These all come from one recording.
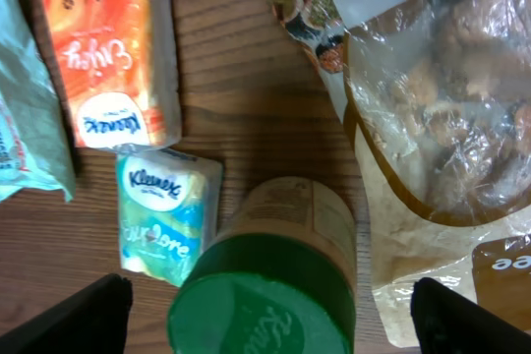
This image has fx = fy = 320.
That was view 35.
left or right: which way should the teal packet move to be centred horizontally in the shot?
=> Right.
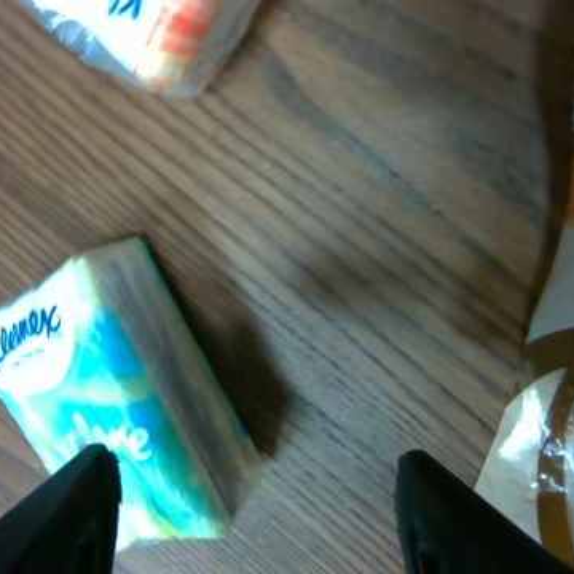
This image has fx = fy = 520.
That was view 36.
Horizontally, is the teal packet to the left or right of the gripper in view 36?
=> Left.
